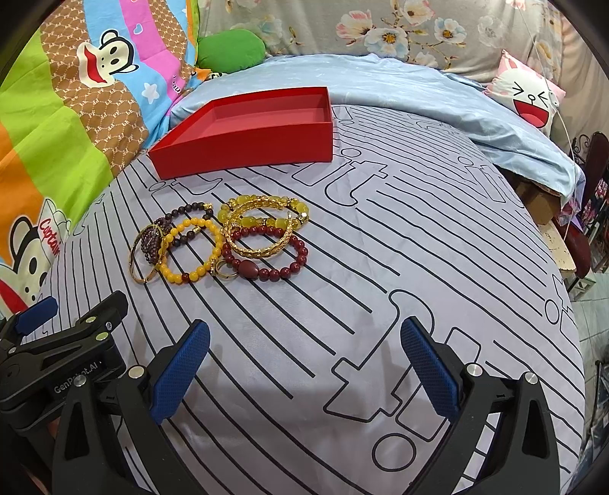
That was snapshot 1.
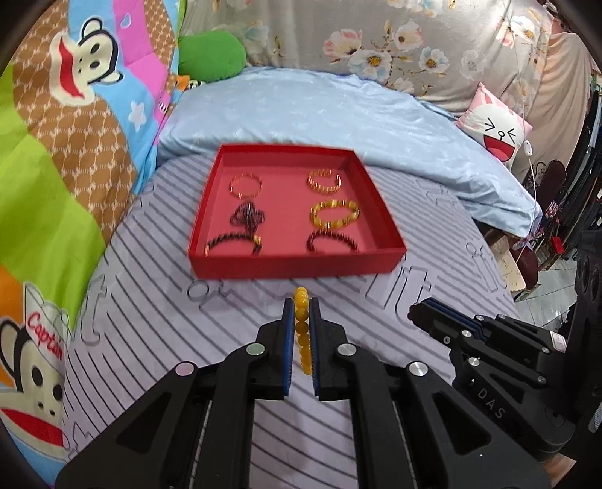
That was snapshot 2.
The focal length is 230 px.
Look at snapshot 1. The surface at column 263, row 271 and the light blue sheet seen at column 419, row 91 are 60cm apart.
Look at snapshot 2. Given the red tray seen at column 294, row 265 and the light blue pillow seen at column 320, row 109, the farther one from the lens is the light blue pillow.
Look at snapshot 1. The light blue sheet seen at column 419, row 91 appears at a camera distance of 44cm.
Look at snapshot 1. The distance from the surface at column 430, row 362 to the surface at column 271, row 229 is 15cm.
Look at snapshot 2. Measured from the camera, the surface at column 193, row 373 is 6cm away.
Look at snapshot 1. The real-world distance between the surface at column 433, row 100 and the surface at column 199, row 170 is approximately 52cm.
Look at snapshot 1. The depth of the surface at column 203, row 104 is 45cm.
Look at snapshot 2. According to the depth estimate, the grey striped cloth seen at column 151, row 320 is 21cm from the camera.
